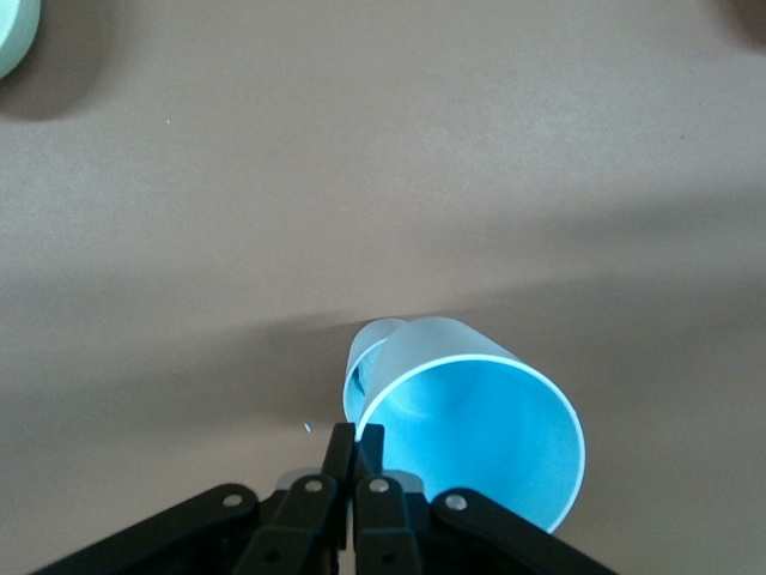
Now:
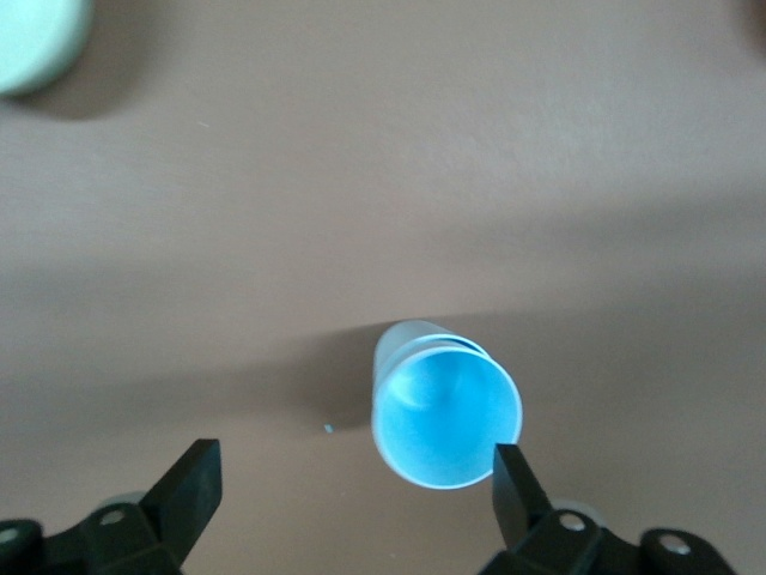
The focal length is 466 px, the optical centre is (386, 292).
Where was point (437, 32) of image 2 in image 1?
[404, 22]
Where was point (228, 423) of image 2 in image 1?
[204, 426]
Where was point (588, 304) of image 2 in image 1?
[567, 295]
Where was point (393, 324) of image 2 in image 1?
[370, 321]
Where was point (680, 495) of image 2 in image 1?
[666, 484]
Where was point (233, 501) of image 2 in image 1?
hidden
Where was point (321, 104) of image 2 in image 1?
[288, 98]
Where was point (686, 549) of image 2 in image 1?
on the gripper
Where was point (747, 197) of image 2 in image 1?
[724, 182]
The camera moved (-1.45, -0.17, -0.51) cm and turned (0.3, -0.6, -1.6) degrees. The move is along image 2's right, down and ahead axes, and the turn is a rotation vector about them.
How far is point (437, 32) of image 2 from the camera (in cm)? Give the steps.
In image 1: (404, 22)
Lens distortion: small
With the camera's turn undone = (404, 22) rotated by (-0.3, 0.6, 1.6) degrees = (416, 26)
Shift in x = 416 - 437 = -21 px
Pixels from centre = 416 - 386 = 30 px
Depth = (focal length * move right - pixels from centre * move ahead) / shift = (466 * (-1.45) - 30 * (-0.51)) / (-21) = (-675.7 - (-15.3)) / (-21) = -660.4 / (-21) = 31.4 cm
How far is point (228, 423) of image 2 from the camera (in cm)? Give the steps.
In image 1: (204, 426)
Lens distortion: small
With the camera's turn undone = (204, 426) rotated by (-0.3, 0.6, 1.6) degrees = (206, 423)
Shift in x = 206 - 228 = -22 px
Pixels from centre = 206 - 386 = -180 px
Depth = (focal length * move right - pixels from centre * move ahead) / shift = (466 * (-1.45) - (-180) * (-0.51)) / (-22) = (-675.7 - 91.8) / (-22) = -767.5 / (-22) = 34.9 cm
